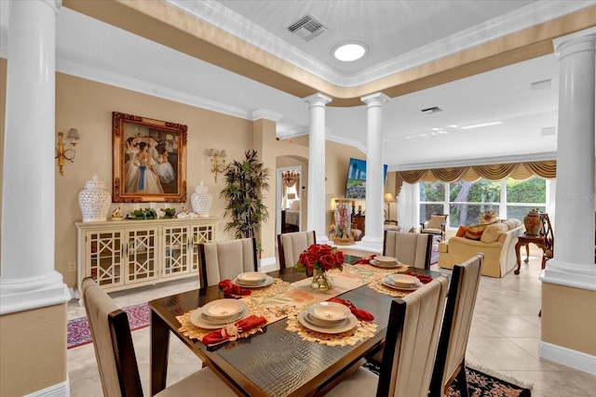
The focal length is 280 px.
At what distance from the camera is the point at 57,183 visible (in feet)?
10.5

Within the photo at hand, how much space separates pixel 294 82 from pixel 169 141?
2148 millimetres

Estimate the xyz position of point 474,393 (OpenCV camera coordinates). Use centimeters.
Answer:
(115, 128, 183)

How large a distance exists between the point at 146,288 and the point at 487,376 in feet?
12.5

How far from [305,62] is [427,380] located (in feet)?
9.55

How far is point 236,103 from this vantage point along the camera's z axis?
4512mm

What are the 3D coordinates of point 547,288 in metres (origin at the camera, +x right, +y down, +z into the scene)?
(1.97, 0.71, 2.22)

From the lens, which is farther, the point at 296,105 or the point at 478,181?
the point at 478,181

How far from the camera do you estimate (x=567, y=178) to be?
6.95 ft

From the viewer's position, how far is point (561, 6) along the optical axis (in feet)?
6.82

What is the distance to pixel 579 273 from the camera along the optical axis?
207 cm

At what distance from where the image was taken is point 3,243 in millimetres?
1610

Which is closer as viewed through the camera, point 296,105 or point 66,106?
point 66,106

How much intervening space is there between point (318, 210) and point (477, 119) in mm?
3690

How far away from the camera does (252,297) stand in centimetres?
155

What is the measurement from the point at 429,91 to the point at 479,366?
324 cm

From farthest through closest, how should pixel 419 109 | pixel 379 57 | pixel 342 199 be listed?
1. pixel 342 199
2. pixel 419 109
3. pixel 379 57

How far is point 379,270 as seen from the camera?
2129 millimetres

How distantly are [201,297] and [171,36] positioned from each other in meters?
1.98

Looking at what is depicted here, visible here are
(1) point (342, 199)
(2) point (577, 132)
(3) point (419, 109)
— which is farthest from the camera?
(1) point (342, 199)

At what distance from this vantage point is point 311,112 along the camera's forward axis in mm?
3463

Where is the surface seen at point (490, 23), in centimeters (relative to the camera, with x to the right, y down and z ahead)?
(161, -147, 235)
